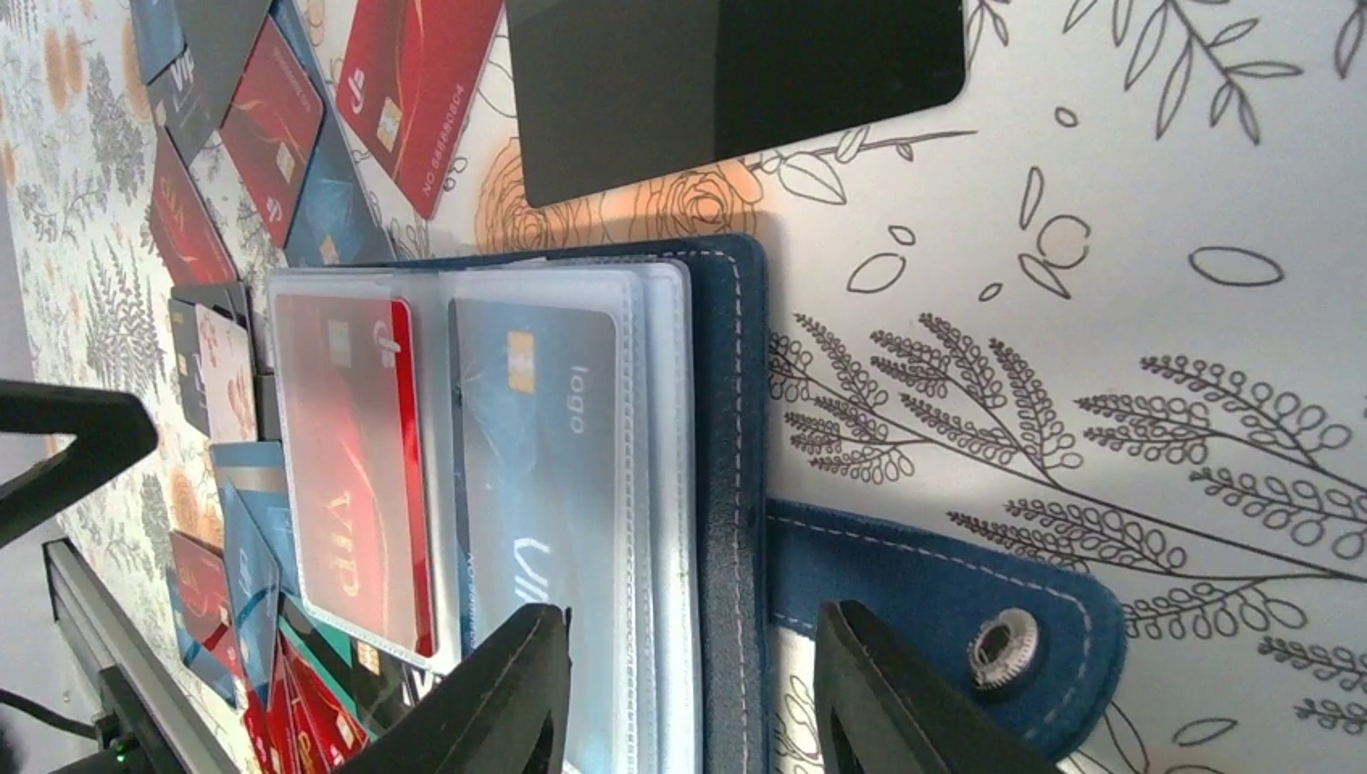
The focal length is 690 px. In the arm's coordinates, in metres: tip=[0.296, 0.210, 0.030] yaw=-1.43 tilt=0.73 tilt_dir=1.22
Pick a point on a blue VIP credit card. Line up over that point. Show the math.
Blue VIP credit card: at (534, 353)
Going straight down, the gripper lands at: (761, 603)
Error right in the picture ≈ -0.041 m
Error up in the picture ≈ 0.037 m
Picture right, in the arm's axes = (cos(yaw), sin(yaw)) = (cos(-1.43), sin(-1.43)) = (0.140, -0.990)
Picture up, in the arm's axes = (-sin(yaw), cos(yaw)) = (0.990, 0.140)
Move = error right × picture right + error up × picture up = -0.041 × (0.140, -0.990) + 0.037 × (0.990, 0.140) = (0.031, 0.046) m
Goal = tip + move = (0.296, 0.210) + (0.031, 0.046) = (0.327, 0.256) m
Length of the move = √(0.031² + 0.046²) = 0.055 m
Lined up to begin with (within 0.02 m)? 0.055 ≥ 0.02, so no
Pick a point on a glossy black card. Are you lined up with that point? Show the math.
Glossy black card: at (666, 84)
Going straight down, the gripper lands at: (761, 603)
Error right in the picture ≈ -0.021 m
Error up in the picture ≈ 0.082 m
Picture right, in the arm's axes = (cos(yaw), sin(yaw)) = (cos(-1.43), sin(-1.43)) = (0.140, -0.990)
Picture up, in the arm's axes = (-sin(yaw), cos(yaw)) = (0.990, 0.140)
Move = error right × picture right + error up × picture up = -0.021 × (0.140, -0.990) + 0.082 × (0.990, 0.140) = (0.078, 0.032) m
Goal = tip + move = (0.296, 0.210) + (0.078, 0.032) = (0.374, 0.242) m
Length of the move = √(0.078² + 0.032²) = 0.084 m
Lined up (within 0.02 m)? 0.084 ≥ 0.02, so no
